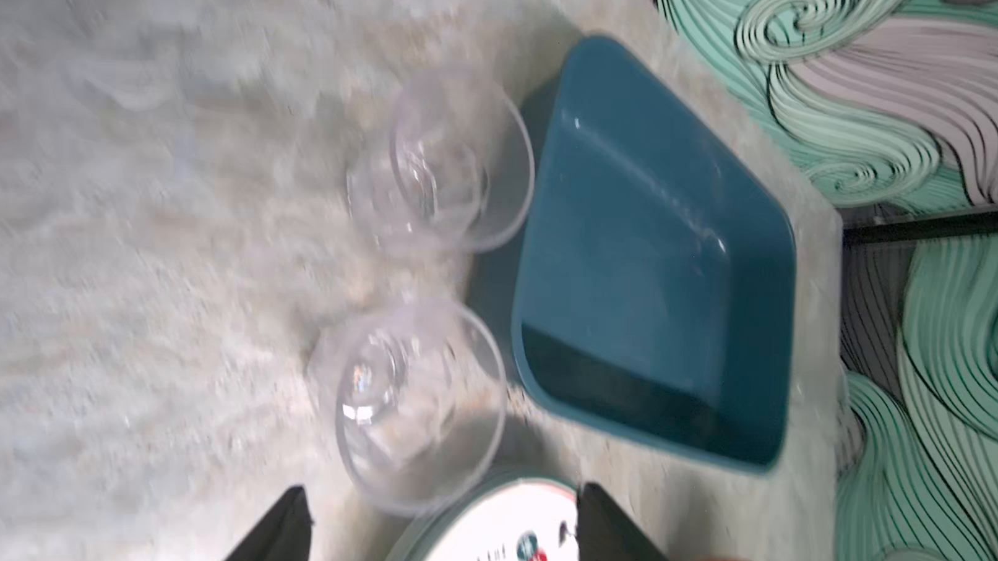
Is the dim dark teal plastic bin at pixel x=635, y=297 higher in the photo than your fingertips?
Yes.
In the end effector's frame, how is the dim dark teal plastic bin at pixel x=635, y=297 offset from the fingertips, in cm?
The gripper should go 18.5 cm right, 11.4 cm down and 27.2 cm forward.
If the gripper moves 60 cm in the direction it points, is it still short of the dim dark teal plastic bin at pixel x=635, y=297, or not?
no
